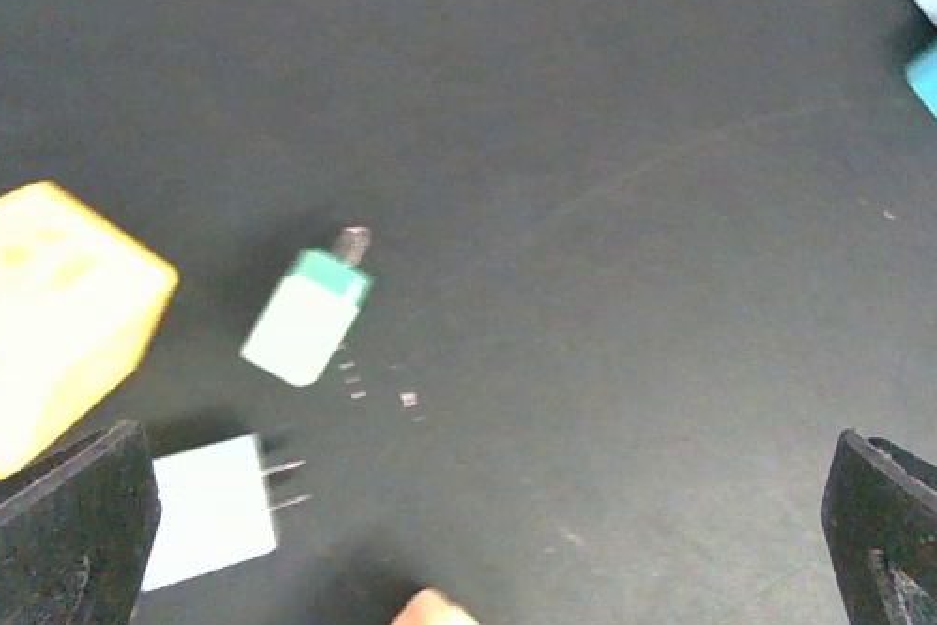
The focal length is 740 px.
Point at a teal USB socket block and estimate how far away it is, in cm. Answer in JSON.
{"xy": [308, 314], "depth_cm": 26.4}
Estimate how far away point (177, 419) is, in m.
0.284
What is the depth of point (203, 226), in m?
0.303
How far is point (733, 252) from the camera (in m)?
0.348
